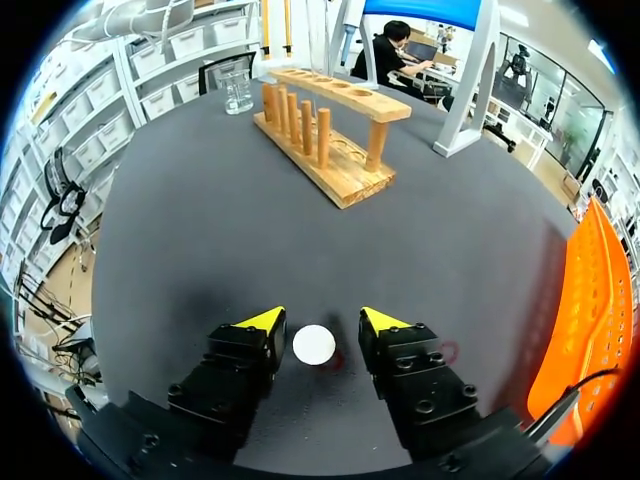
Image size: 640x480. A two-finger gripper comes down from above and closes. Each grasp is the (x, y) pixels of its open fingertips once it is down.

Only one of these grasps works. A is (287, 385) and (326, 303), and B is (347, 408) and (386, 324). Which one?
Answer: A

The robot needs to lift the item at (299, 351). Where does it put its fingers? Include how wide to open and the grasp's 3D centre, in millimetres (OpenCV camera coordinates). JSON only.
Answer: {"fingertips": [[284, 363], [346, 330]], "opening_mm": 43, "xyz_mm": [-5, 68, 113]}

